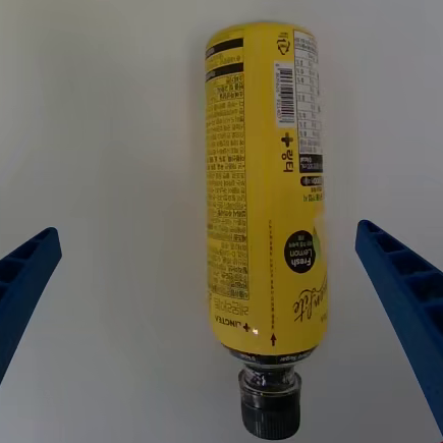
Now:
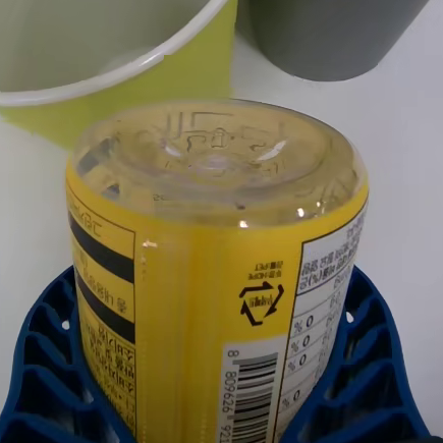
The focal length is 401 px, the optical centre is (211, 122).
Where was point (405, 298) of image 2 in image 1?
[374, 130]
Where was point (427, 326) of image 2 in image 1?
[395, 162]
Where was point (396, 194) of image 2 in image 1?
[382, 4]
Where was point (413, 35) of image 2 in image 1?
out of view
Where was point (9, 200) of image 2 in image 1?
out of view
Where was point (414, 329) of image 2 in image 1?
[380, 165]
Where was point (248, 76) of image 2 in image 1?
out of view
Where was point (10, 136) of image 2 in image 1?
out of view
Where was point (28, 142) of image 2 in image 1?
out of view
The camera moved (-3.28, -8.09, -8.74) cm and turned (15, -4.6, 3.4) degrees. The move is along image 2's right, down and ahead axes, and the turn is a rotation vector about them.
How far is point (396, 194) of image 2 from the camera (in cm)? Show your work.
Same point in image 1: (382, 4)
Lens distortion: small
Corrected for the turn = (382, 4) rotated by (-15, 4.6, -3.4) degrees = (409, 99)
Parallax in y = 99 - 194 = -95 px
Pixels from centre = 99 - 122 = -23 px
Depth = (focal length · move down - pixels from centre · move ahead) / parallax = (401 · (-8.09) - (-23) · (-8.74)) / (-95) = (-3244.09 - 201.02) / (-95) = -3445.11 / (-95) = 36.3 cm
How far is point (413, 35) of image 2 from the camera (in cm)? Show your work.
Same point in image 1: out of view, so can't triangulate
Estimated depth ≈ 42.7 cm
